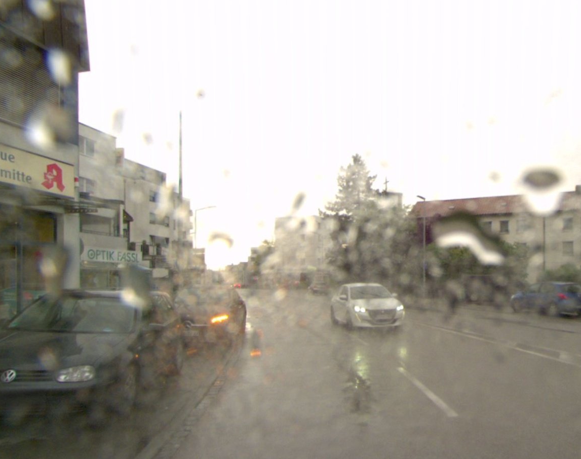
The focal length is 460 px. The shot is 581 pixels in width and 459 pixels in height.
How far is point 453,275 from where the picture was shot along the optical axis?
35.1 meters

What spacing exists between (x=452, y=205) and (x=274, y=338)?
4679cm

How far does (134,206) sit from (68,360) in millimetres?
59206

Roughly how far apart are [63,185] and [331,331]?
8224 mm

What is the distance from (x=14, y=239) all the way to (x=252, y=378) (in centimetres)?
720

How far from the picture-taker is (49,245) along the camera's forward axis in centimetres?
1317

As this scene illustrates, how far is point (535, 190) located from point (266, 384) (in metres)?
54.4

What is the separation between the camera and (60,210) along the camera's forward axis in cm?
1310

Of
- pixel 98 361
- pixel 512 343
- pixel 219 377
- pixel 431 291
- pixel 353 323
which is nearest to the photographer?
pixel 98 361

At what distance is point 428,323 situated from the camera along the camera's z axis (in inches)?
587

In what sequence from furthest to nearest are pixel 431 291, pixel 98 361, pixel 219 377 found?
pixel 431 291, pixel 219 377, pixel 98 361

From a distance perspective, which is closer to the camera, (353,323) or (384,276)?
(353,323)

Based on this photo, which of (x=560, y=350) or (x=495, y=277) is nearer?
(x=560, y=350)

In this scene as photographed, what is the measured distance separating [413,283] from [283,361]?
1252 inches

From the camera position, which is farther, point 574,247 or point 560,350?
point 574,247

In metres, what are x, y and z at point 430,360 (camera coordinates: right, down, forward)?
(2.70, 2.50, 8.24)

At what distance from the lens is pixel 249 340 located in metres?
13.3

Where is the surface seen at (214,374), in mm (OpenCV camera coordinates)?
(-1314, 2677, 8604)

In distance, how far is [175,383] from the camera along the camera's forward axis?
781 cm

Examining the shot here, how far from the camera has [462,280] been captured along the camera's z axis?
34.6m

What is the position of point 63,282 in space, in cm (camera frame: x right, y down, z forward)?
(-558, 145, 1297)

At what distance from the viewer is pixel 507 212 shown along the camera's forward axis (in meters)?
49.7

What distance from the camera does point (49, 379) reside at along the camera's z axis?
4.88 m
